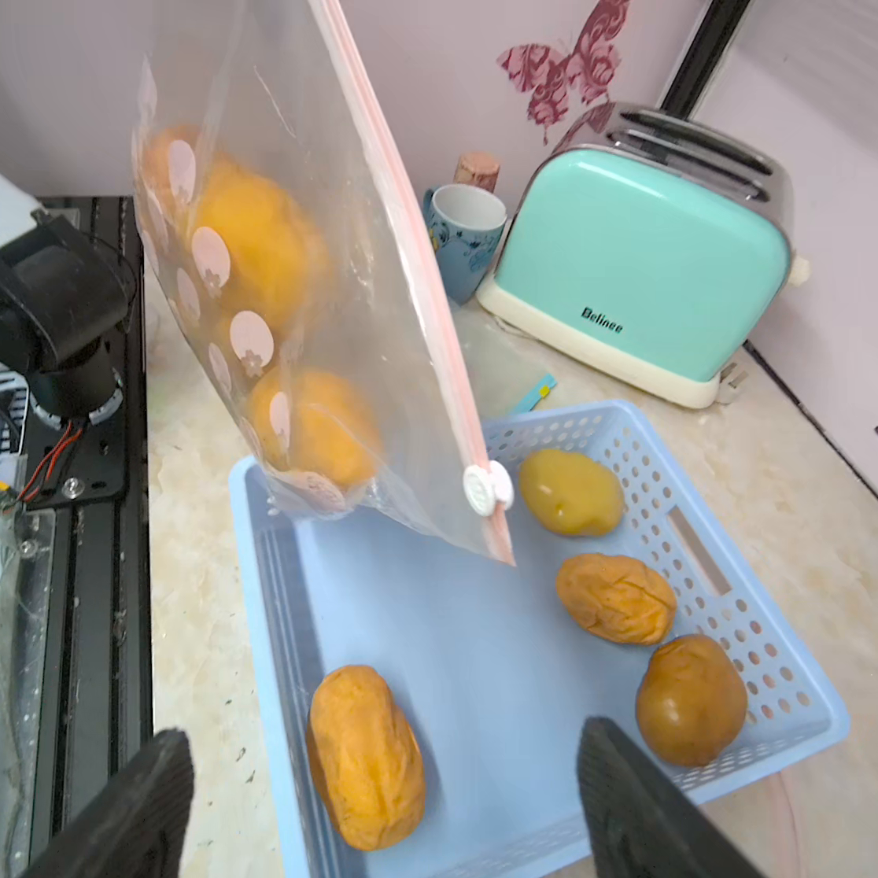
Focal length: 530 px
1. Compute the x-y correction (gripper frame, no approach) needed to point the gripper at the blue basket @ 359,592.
Left: 23 millimeters; down: 180 millimeters
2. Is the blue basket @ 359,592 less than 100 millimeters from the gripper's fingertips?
No
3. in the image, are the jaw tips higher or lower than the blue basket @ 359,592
Lower
